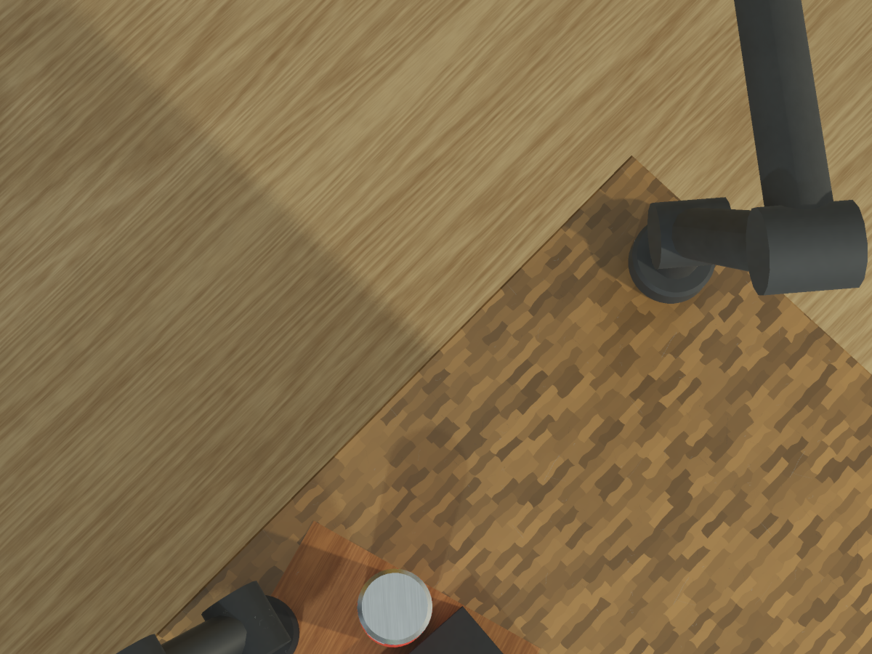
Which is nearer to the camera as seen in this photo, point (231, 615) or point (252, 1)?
point (231, 615)

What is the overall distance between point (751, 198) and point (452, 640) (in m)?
1.209

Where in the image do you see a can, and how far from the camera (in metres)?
(394, 607), 1.394 metres

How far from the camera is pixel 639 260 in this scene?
1561 millimetres

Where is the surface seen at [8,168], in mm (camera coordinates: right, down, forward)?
(-656, -244, 2445)

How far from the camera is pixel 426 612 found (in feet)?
4.575

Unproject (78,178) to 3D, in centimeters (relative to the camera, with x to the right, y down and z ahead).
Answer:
(-54.9, -22.8, 244.6)

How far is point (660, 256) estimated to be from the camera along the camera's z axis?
4.789 ft

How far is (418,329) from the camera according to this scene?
7.918 feet

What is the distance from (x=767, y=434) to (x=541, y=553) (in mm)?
252

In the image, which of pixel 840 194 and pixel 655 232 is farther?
pixel 840 194

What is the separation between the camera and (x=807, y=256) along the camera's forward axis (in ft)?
3.570

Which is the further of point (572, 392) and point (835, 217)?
point (572, 392)

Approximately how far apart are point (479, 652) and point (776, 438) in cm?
36.1

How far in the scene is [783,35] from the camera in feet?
3.749

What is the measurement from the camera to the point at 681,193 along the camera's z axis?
2.474 metres

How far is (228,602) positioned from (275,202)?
1230 millimetres

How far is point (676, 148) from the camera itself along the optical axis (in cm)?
249.0
